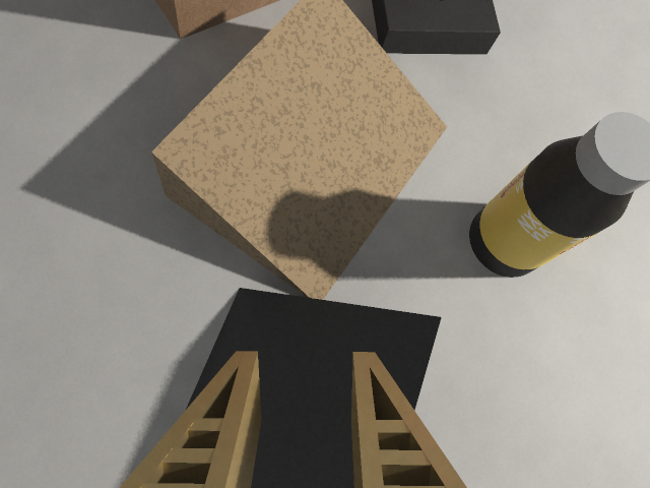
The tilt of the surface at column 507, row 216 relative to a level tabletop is 90 degrees.
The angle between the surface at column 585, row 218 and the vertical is 23 degrees.
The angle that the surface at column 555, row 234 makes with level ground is 89 degrees.
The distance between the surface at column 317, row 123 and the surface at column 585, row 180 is 13.4 cm.
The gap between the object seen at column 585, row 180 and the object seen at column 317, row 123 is 4.3 cm.
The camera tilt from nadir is 21 degrees.
